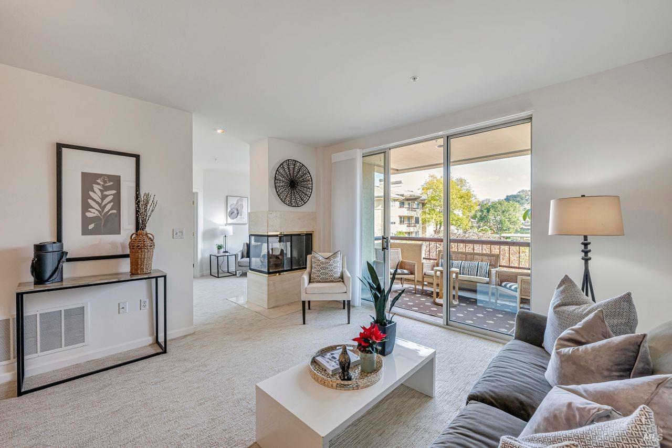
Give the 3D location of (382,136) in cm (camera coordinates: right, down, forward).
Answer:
(66, -124, 406)

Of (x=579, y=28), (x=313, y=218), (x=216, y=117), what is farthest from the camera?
(x=313, y=218)

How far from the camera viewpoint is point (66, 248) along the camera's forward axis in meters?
2.55

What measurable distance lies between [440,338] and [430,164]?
3.43 meters

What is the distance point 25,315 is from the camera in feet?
7.61

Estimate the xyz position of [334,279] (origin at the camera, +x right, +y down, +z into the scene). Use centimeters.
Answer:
(-2, 74, 380)

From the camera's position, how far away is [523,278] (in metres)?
3.14

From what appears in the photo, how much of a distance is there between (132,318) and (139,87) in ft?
7.32

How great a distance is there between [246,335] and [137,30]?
9.31ft

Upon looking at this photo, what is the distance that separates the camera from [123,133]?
2.85 metres

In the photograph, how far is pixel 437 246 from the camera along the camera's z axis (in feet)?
17.4

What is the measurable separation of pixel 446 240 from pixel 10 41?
164 inches

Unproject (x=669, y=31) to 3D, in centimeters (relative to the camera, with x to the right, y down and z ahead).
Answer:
(224, -129, 192)

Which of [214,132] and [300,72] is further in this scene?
[214,132]

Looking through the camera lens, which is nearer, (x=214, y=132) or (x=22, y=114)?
(x=22, y=114)

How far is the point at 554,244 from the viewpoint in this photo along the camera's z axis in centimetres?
266

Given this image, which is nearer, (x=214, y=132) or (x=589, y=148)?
(x=589, y=148)

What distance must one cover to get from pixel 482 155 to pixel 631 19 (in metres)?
1.74

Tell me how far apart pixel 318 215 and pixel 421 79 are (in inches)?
111

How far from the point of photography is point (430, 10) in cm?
173

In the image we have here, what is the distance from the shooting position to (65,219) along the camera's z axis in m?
2.54

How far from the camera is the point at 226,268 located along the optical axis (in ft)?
22.9

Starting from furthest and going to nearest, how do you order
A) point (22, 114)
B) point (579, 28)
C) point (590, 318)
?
1. point (22, 114)
2. point (579, 28)
3. point (590, 318)
